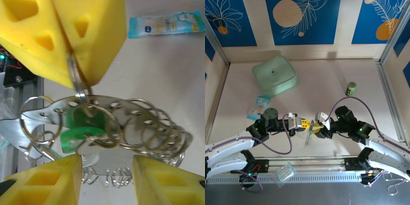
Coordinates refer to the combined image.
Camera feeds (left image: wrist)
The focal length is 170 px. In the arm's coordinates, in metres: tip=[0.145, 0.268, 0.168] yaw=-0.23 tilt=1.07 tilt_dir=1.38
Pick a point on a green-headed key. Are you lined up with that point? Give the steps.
Green-headed key: at (76, 135)
Spot straight below the gripper: (115, 194)
Offset right in the image ≈ -0.016 m
Offset up in the image ≈ 0.010 m
Image right, in the arm's axes = (cos(yaw), sin(yaw)) = (cos(-0.23), sin(-0.23)) = (0.974, -0.228)
Image up, in the arm's axes = (-sin(yaw), cos(yaw)) = (0.228, 0.974)
Move = offset right · image right + offset up · image up = -0.016 · (0.974, -0.228) + 0.010 · (0.228, 0.974) = (-0.013, 0.013) m
Target = tip + move = (0.145, 0.268) + (-0.013, 0.013) = (0.132, 0.281) m
Distance to move = √((-0.013)² + 0.013²) = 0.018 m
Lined up (within 0.02 m)? 0.018 < 0.02, so yes
